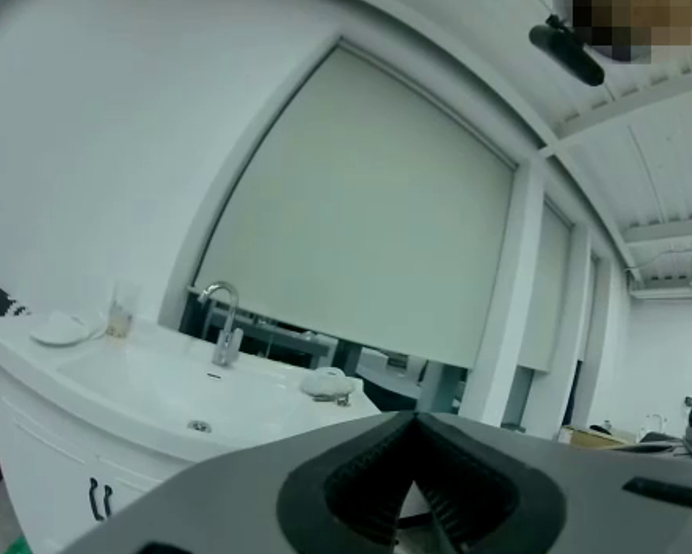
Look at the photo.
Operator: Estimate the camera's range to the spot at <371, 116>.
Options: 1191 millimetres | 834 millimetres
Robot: 1191 millimetres
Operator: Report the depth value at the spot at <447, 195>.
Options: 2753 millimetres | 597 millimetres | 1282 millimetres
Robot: 1282 millimetres
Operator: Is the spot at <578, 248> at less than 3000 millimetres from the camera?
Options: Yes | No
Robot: Yes
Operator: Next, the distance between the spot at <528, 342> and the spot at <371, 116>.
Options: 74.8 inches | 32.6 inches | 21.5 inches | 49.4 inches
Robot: 74.8 inches
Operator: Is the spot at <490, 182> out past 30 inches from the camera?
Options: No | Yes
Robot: Yes
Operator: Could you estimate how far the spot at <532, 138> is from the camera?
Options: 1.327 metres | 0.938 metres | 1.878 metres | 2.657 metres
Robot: 1.327 metres
